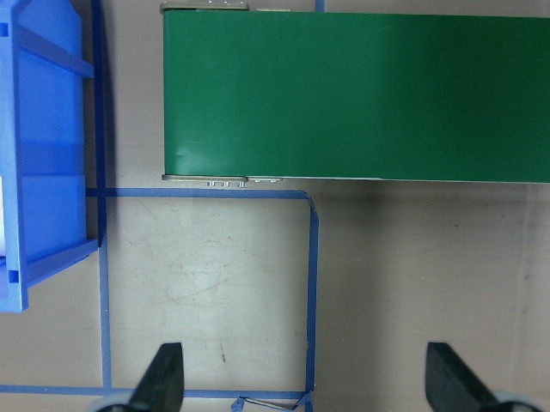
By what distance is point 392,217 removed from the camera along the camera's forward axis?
449 millimetres

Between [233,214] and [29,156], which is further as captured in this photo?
[233,214]

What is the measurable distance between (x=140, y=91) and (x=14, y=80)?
14.5 cm

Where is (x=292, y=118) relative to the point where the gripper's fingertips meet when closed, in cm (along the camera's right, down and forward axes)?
(0.2, -14.0, 21.1)

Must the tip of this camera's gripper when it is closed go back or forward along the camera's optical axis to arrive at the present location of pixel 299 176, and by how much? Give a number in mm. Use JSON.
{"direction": "forward", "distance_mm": 213}

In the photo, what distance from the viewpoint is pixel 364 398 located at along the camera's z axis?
0.472 metres

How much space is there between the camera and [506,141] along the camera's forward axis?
37.1cm

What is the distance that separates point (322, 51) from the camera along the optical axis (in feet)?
1.196

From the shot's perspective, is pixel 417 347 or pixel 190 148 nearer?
pixel 190 148

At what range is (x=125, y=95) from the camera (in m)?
0.435

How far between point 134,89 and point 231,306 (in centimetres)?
26.6

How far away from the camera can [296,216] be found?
17.68 inches

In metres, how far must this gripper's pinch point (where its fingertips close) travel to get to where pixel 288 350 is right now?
0.325

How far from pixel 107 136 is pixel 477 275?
17.49 inches

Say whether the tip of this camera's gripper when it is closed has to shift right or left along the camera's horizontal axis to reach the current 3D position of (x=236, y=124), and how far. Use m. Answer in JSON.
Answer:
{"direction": "left", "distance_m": 0.050}

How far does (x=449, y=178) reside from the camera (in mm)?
373

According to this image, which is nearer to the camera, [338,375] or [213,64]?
[213,64]

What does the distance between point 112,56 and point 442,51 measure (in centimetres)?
33.7

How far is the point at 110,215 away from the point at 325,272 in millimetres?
252

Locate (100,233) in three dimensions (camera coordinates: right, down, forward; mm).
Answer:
(-201, 30, 452)

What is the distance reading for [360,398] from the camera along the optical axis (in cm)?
47.2

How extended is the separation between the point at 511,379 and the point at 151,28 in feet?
1.880

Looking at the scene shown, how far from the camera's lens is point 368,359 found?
1.531 feet

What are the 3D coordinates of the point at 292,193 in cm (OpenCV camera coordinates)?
(1.7, -1.6, 44.6)

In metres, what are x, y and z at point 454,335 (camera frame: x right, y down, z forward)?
(0.206, 0.149, 0.463)
